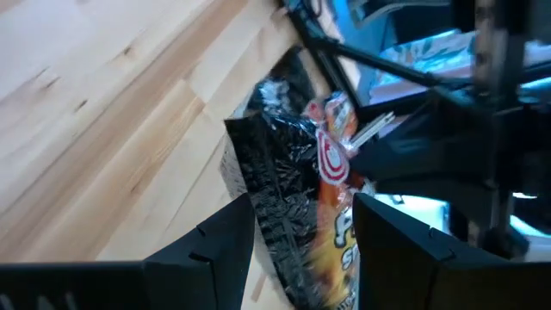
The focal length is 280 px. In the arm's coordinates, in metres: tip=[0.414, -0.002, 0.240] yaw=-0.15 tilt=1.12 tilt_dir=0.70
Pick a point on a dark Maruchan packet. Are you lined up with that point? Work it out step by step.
Dark Maruchan packet: pixel (303, 184)
Where the gripper would land if lowered straight down: (278, 210)
Error right in the image: about 0.005 m
Error up in the image: about 0.011 m
Image right, in the arm's axes = (cos(yaw), sin(yaw)) = (cos(-0.15), sin(-0.15)) = (0.989, -0.149)
Image up, in the arm's axes = (-sin(yaw), cos(yaw)) = (0.149, 0.989)
Move = error right * image right + error up * image up = 0.005 * (0.989, -0.149) + 0.011 * (0.149, 0.989) = (0.007, 0.010) m
New position = tip + move = (0.414, -0.002) + (0.007, 0.010) = (0.421, 0.008) m
Length of the move = sqrt(0.007^2 + 0.010^2) = 0.012 m
Lined up (within 0.02 m)? 0.012 < 0.02, so yes
